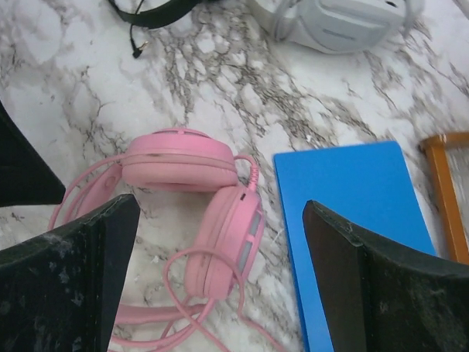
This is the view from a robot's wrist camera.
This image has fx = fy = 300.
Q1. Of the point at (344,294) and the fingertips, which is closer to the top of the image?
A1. the fingertips

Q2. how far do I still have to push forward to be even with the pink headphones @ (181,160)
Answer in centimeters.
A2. 8.0

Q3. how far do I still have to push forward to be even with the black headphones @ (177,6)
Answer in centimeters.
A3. 27.7

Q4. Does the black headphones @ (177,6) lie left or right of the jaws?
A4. left

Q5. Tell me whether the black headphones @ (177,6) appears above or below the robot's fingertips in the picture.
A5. above

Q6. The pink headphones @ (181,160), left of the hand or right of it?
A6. left

